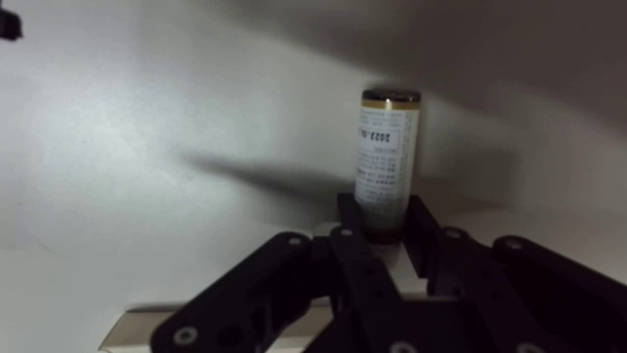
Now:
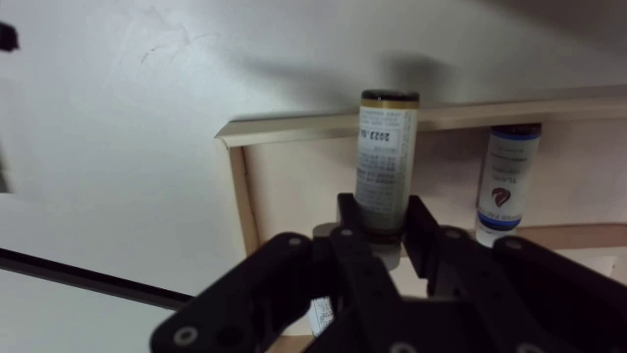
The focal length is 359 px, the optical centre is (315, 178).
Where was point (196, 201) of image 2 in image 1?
out of view
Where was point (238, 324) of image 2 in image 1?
on the gripper
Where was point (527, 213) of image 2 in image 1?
out of view
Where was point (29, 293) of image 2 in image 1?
out of view
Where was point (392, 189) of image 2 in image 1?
moved
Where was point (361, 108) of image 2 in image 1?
moved
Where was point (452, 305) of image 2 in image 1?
on the gripper
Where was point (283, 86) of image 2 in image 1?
hidden
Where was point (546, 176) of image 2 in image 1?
out of view
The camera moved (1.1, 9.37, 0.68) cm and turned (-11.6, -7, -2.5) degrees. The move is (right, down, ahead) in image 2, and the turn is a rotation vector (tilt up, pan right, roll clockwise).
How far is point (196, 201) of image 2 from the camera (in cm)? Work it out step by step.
Same point in image 1: out of view, so can't triangulate
Depth by eye ≈ 23.3 cm
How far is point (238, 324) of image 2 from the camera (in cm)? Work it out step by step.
Same point in image 1: it moves with the camera, so can't triangulate
Depth by eye ≈ 8.6 cm
